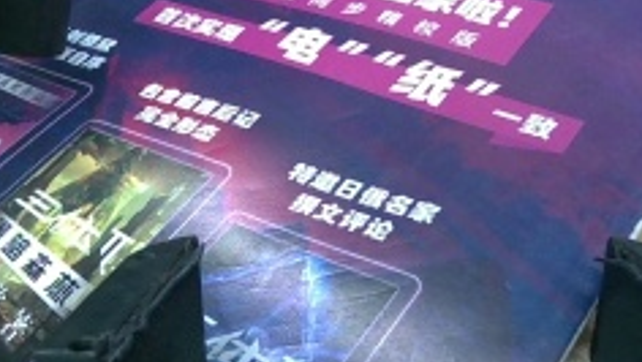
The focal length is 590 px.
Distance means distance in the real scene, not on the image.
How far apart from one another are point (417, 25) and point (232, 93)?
0.05 m

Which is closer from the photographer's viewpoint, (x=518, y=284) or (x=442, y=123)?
(x=518, y=284)

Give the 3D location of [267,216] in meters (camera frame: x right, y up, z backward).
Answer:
(-0.010, -0.007, -0.117)

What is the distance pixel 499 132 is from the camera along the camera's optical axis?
120 millimetres

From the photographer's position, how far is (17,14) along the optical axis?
0.13 metres

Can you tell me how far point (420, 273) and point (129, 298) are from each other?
0.05 meters

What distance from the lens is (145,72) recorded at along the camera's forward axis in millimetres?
148

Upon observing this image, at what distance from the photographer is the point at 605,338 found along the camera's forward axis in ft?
0.29

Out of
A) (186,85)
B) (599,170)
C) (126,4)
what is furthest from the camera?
(126,4)

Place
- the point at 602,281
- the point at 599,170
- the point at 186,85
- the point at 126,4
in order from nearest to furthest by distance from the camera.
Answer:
1. the point at 602,281
2. the point at 599,170
3. the point at 186,85
4. the point at 126,4

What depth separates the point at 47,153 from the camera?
0.449 ft

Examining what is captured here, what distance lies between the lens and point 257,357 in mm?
101

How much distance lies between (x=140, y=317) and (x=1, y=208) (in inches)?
3.07

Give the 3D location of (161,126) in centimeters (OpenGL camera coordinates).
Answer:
(-3.5, 1.2, -13.6)

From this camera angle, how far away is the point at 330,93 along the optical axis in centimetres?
13.4

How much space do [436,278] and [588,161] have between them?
3.9 cm

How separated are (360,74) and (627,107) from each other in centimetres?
5.6

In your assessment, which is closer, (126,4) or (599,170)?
(599,170)

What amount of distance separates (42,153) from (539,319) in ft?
0.37

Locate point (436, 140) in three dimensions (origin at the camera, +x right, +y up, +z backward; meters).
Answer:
(0.024, 0.008, -0.121)

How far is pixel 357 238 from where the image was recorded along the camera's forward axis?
11.1 centimetres

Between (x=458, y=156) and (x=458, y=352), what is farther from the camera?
(x=458, y=156)

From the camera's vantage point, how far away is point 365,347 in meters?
0.10
